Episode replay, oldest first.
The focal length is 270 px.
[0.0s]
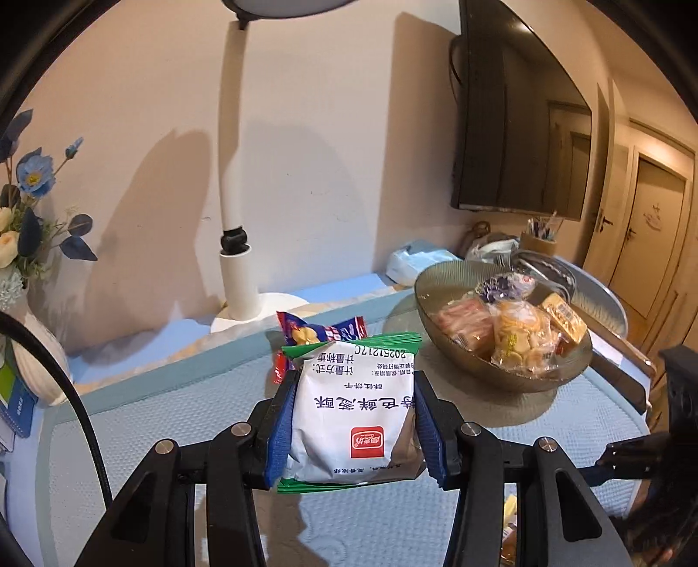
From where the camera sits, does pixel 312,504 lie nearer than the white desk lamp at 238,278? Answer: Yes
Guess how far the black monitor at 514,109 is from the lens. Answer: The distance between the lens and the black monitor at 514,109 is 36.0 centimetres.
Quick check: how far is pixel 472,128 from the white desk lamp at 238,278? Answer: Measured in 3D, the distance from pixel 472,128 to the white desk lamp at 238,278 is 44.3 centimetres.
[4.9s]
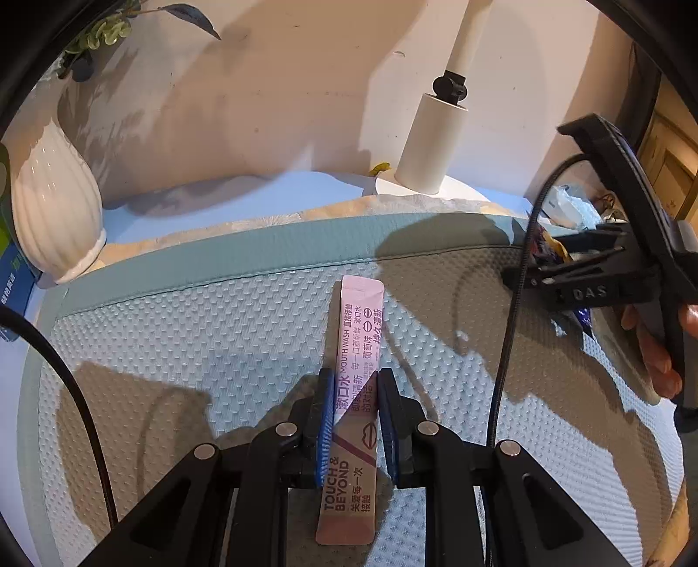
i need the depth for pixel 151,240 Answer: The distance between the camera and pixel 151,240 comes out to 17.2 centimetres.
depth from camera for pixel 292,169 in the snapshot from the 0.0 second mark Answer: The estimated depth of pixel 292,169 in the snapshot from the 0.0 second mark from the camera is 35.8 centimetres.
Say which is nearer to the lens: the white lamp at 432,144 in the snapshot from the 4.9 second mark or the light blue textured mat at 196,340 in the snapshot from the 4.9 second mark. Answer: The white lamp at 432,144 in the snapshot from the 4.9 second mark and the light blue textured mat at 196,340 in the snapshot from the 4.9 second mark differ in depth, and the closer of them is the light blue textured mat.
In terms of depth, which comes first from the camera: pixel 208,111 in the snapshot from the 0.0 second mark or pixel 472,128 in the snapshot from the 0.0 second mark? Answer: Comparing pixel 208,111 in the snapshot from the 0.0 second mark and pixel 472,128 in the snapshot from the 0.0 second mark, the smaller distance from the camera belongs to pixel 208,111 in the snapshot from the 0.0 second mark.
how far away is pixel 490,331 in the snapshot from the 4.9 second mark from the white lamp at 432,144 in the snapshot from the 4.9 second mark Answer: distance from the white lamp at 432,144 in the snapshot from the 4.9 second mark to pixel 490,331 in the snapshot from the 4.9 second mark is roughly 17.6 centimetres
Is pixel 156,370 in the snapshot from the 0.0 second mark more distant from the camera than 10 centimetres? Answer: Yes
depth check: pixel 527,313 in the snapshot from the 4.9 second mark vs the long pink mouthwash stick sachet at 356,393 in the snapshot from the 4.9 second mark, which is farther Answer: Between pixel 527,313 in the snapshot from the 4.9 second mark and the long pink mouthwash stick sachet at 356,393 in the snapshot from the 4.9 second mark, the more distant from the lens is pixel 527,313 in the snapshot from the 4.9 second mark.
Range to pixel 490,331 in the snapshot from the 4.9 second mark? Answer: The camera is separated from pixel 490,331 in the snapshot from the 4.9 second mark by 16.3 centimetres.
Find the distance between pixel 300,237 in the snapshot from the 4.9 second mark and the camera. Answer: The depth at pixel 300,237 in the snapshot from the 4.9 second mark is 17.1 centimetres.
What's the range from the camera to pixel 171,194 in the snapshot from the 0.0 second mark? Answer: Pixel 171,194 in the snapshot from the 0.0 second mark sits 28.6 centimetres from the camera.
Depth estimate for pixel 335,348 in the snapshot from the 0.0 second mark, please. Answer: Relative to the camera, pixel 335,348 in the snapshot from the 0.0 second mark sits at a depth of 11.2 centimetres.
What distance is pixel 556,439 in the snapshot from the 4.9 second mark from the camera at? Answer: From the lens, pixel 556,439 in the snapshot from the 4.9 second mark is about 12.2 centimetres away.
